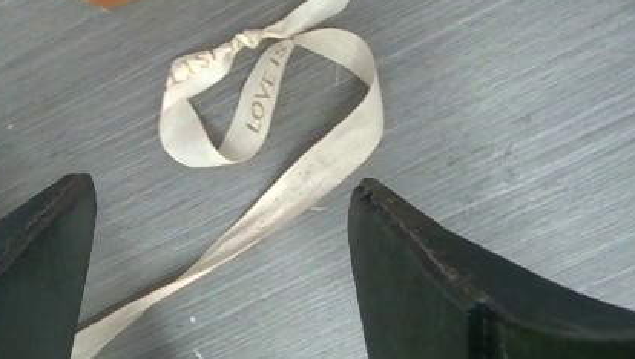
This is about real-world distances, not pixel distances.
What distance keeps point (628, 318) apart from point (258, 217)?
0.297m

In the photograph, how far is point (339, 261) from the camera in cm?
37.5

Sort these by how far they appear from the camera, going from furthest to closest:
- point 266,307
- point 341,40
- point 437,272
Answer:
1. point 266,307
2. point 341,40
3. point 437,272

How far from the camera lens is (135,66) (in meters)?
0.360

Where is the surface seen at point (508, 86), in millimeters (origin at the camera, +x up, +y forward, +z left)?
(50, 362, -99)

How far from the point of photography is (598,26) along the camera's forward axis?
1.175ft

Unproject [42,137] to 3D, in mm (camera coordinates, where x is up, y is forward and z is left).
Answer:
(24, 365, 158)

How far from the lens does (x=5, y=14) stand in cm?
35.5

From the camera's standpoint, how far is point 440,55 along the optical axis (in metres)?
0.360

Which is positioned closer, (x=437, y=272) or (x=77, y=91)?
(x=437, y=272)

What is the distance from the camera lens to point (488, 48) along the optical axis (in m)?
0.359

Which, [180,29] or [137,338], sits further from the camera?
[137,338]

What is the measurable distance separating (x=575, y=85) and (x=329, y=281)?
0.167 meters

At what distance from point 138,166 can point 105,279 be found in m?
0.069

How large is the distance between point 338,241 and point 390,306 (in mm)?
256

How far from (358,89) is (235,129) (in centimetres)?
7.0

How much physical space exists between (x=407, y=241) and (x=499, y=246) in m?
0.280

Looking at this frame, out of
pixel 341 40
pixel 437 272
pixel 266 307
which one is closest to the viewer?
pixel 437 272

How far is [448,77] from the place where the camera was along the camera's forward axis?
1.186 ft

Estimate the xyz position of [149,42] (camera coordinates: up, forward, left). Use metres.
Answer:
(0.077, 0.358, 0.094)

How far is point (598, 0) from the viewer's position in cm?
35.6

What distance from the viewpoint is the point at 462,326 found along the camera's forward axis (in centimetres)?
8.3
